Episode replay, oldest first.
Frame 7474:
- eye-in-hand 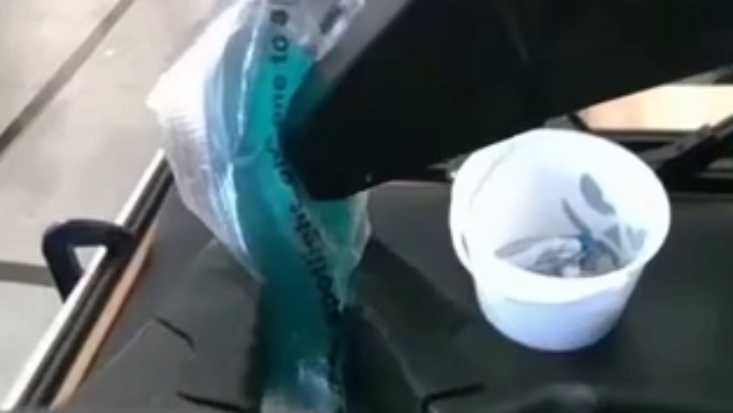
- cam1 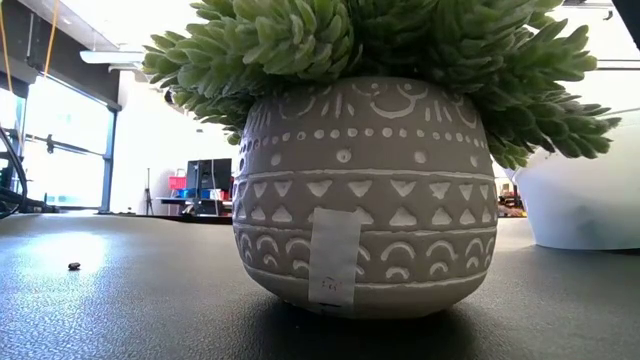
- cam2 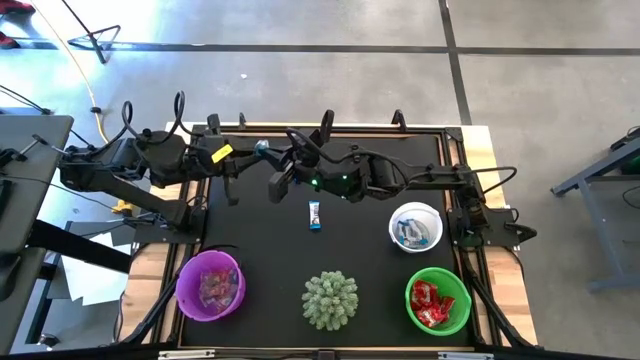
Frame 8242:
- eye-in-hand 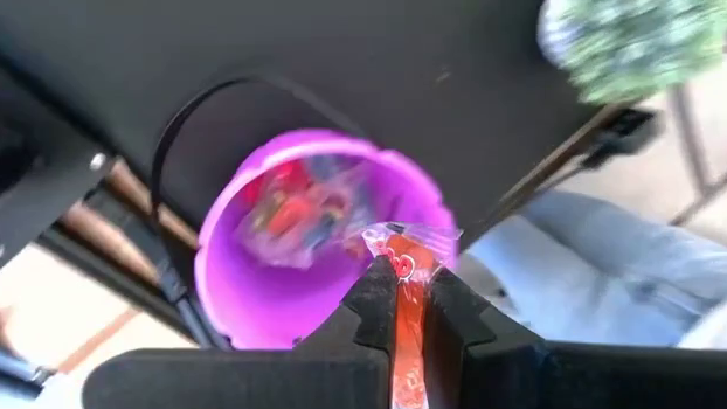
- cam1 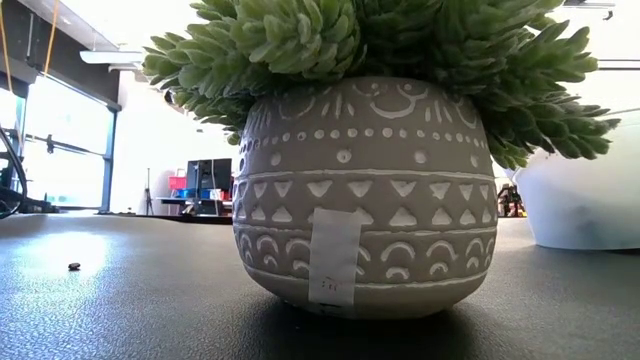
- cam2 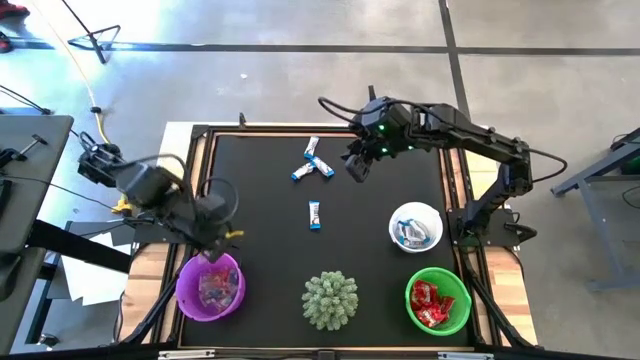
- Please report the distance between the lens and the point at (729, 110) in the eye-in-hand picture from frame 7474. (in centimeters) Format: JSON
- {"answer_cm": 82.7}
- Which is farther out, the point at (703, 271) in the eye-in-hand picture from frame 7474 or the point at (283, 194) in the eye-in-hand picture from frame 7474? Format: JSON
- {"answer": "point at (703, 271) in the eye-in-hand picture from frame 7474"}
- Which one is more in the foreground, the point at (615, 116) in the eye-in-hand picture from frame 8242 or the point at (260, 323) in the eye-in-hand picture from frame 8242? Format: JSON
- {"answer": "point at (260, 323) in the eye-in-hand picture from frame 8242"}
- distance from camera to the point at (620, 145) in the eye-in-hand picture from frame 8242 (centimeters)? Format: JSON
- {"answer_cm": 40.2}
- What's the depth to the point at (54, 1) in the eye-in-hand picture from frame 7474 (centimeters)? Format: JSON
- {"answer_cm": 346.5}
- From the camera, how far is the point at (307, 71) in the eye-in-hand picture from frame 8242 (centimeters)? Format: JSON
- {"answer_cm": 33.1}
